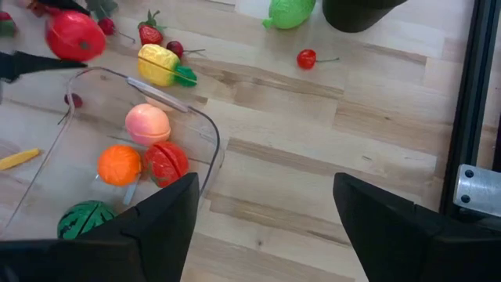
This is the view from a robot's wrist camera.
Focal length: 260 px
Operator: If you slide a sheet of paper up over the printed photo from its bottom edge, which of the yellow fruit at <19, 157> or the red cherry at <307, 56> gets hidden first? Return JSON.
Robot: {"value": "the yellow fruit"}
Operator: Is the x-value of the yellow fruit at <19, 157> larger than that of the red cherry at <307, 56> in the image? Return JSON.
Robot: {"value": "no"}
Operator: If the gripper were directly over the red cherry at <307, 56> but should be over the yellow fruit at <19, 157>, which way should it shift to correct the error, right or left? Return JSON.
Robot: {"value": "left"}
